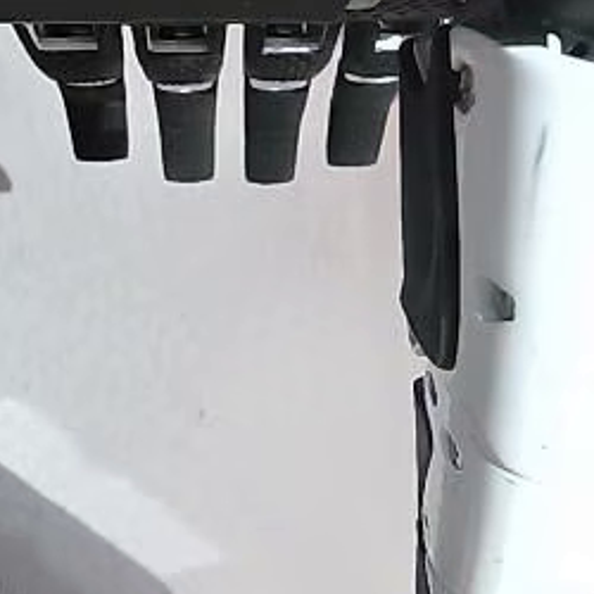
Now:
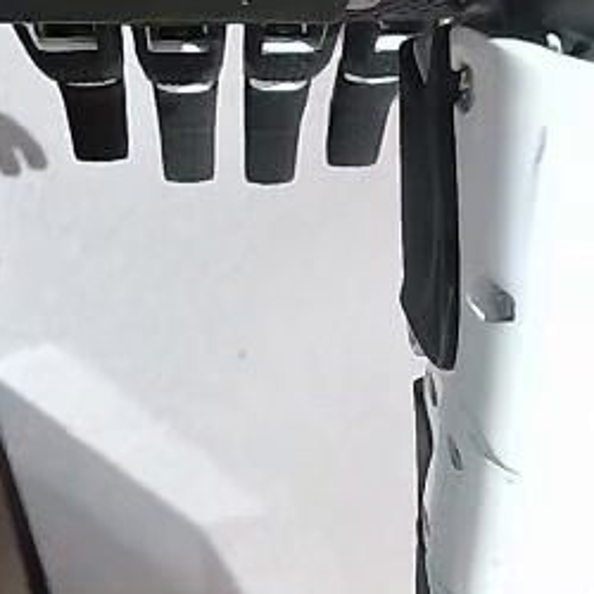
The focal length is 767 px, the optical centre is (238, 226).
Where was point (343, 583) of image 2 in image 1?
out of view
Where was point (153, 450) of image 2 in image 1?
[113, 502]
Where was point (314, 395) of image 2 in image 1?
[272, 443]
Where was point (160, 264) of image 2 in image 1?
[119, 318]
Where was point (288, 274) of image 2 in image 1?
[245, 324]
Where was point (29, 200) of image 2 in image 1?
out of view
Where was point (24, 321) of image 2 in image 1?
out of view
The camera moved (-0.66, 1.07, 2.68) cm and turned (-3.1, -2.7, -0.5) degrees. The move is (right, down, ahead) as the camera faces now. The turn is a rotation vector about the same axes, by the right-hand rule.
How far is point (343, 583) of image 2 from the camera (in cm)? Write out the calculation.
Same point in image 1: out of view, so can't triangulate
Estimated depth ≈ 80.0 cm
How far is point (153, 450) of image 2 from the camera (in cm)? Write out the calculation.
Same point in image 1: (113, 502)
Lens distortion: small
Corrected for the turn = (113, 502) rotated by (3.1, 2.7, 0.5) degrees = (150, 453)
Parallax in x = 150 − 153 = -3 px, too small to triangulate
Estimated depth ≈ 67.2 cm
